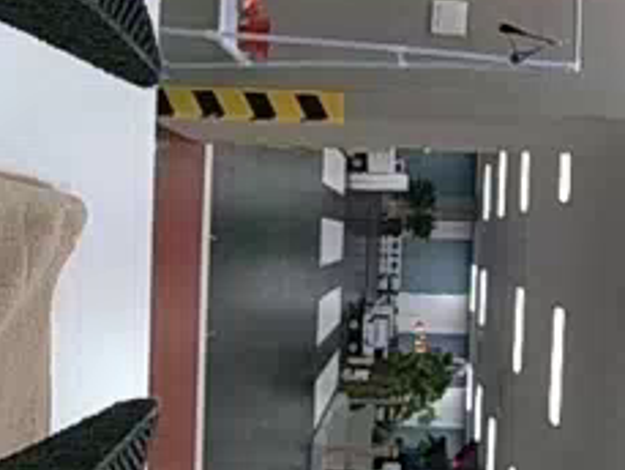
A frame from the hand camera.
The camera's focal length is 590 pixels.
the spot at pixel (388, 31) z distance from camera	6.9 feet
more remote of the spot at pixel (558, 326) and the spot at pixel (282, 121)	The spot at pixel (558, 326)
the spot at pixel (317, 424) z distance from camera	23.3 feet
depth at the spot at pixel (304, 64)	6.7 feet
depth order the spot at pixel (555, 342) vs the spot at pixel (211, 69) - farther	The spot at pixel (555, 342)
